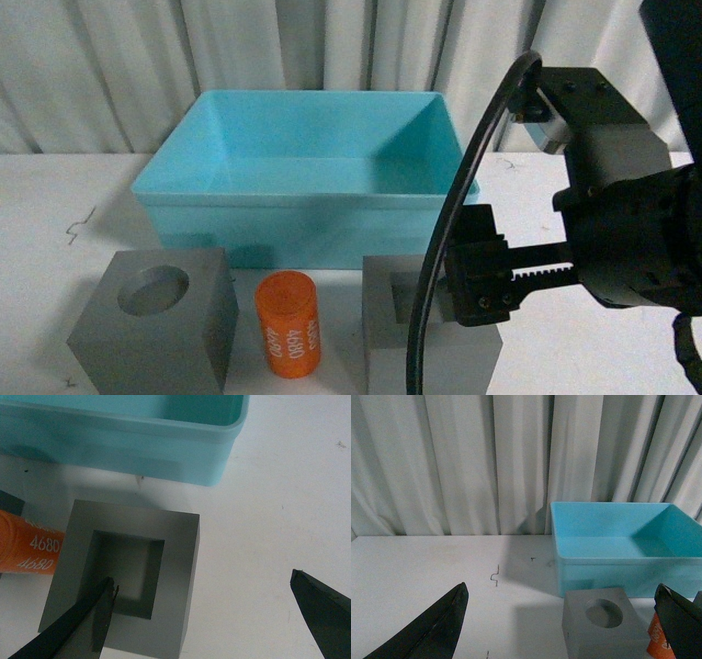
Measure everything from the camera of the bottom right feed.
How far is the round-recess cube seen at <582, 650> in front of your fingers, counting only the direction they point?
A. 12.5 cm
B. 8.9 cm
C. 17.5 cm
B.
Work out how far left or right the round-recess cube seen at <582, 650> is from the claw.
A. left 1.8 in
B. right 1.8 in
B.
